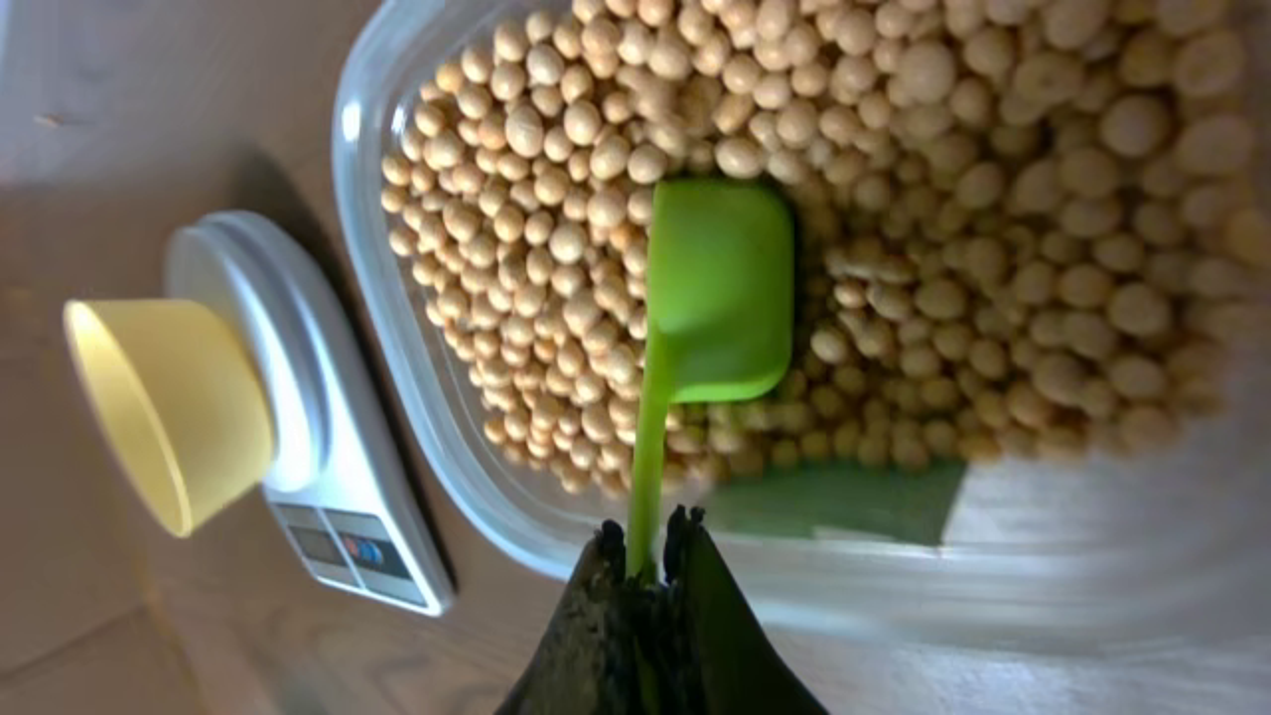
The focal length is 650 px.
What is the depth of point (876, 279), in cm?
9.8
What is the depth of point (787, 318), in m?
0.108
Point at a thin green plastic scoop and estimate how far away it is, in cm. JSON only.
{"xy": [721, 239], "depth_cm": 10.6}
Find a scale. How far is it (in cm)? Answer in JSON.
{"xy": [241, 269], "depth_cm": 28.1}
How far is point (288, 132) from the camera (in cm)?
28.9
